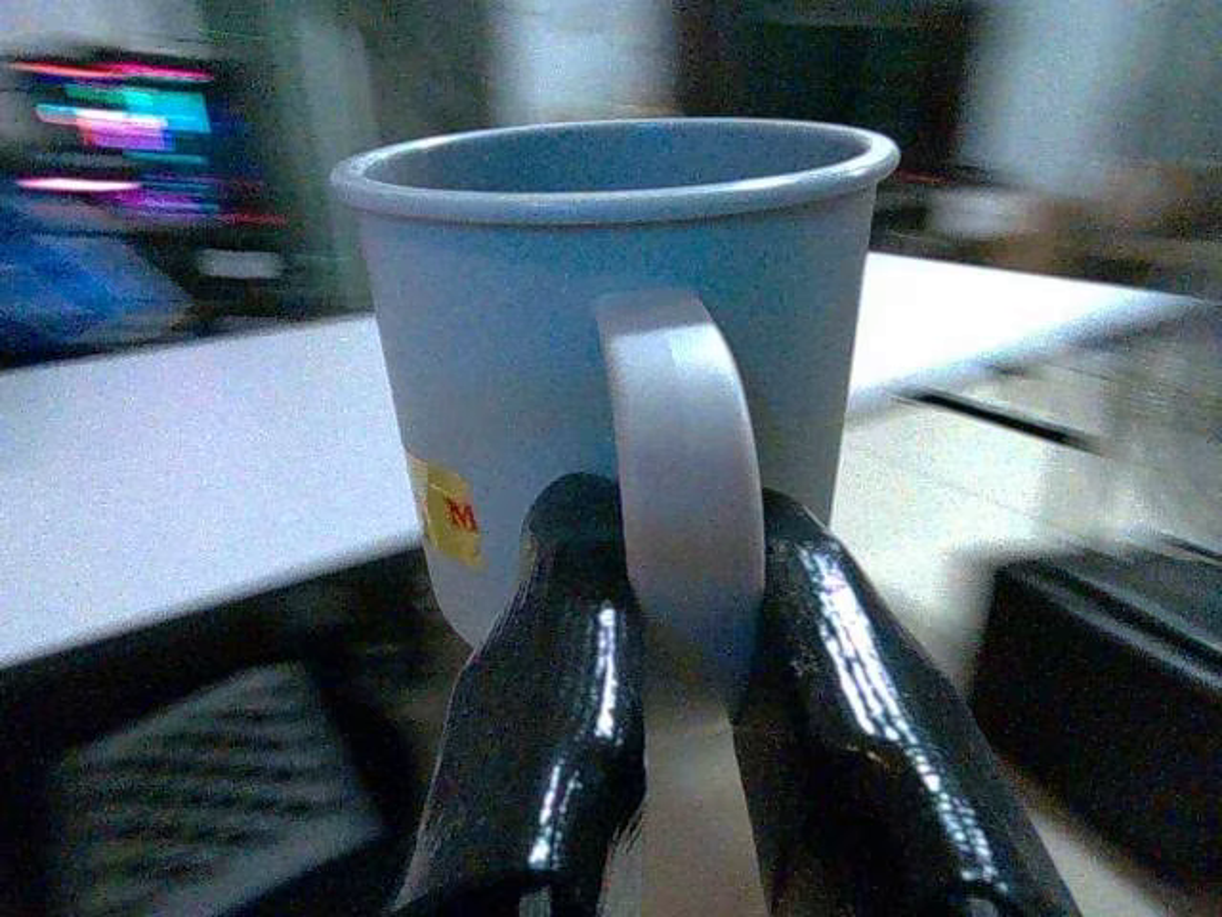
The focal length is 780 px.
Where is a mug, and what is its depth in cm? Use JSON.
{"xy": [617, 300], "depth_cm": 8.2}
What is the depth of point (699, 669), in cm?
7.0
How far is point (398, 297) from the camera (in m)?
0.103
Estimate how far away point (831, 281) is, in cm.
10.1
